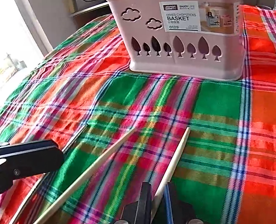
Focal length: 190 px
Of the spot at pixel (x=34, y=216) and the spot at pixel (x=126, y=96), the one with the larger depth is the spot at pixel (x=126, y=96).
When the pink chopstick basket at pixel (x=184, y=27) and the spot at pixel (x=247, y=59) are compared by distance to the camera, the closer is the pink chopstick basket at pixel (x=184, y=27).
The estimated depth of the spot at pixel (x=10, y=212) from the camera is 6 inches.
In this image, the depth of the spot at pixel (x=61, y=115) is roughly 9 inches.
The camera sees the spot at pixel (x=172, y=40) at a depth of 7 inches.
